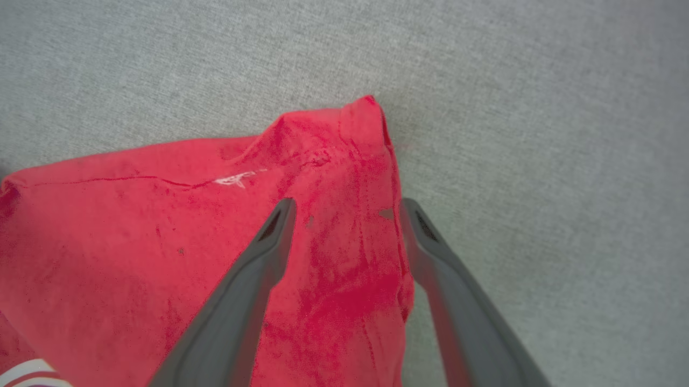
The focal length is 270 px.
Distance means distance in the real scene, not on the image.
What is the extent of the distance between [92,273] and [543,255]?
0.797 ft

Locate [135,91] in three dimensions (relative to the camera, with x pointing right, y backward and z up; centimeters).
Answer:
(-10.7, -13.2, 5.2)

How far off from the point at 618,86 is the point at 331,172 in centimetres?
15.5

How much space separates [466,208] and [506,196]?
0.071ft

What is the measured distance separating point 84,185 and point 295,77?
0.419ft

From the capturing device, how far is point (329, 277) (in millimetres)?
134

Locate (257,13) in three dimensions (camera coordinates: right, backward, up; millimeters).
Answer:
(-42, -127, 88)

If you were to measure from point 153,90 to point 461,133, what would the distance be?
15.7 centimetres

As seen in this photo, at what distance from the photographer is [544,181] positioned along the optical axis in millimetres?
132

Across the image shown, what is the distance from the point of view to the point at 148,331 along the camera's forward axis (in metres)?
0.137

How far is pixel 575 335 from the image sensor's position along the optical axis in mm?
140

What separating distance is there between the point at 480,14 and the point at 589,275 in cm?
14.8

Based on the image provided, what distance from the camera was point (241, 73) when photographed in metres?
0.130

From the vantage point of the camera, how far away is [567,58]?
0.127 m

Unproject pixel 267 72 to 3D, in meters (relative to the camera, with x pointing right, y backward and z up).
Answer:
(-0.038, -0.129, 0.059)

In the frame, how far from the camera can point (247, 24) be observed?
12.8 cm

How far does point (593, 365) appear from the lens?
142 mm

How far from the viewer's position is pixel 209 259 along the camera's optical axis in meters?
0.135
